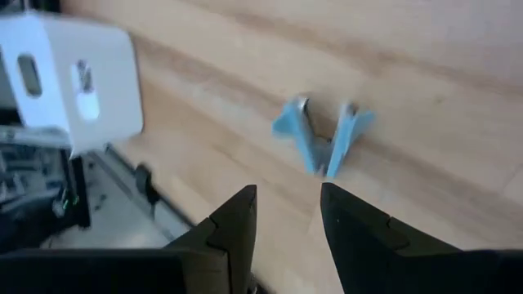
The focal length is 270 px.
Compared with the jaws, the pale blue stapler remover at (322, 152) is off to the right.
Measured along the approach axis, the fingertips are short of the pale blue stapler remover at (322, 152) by 6.4 cm.
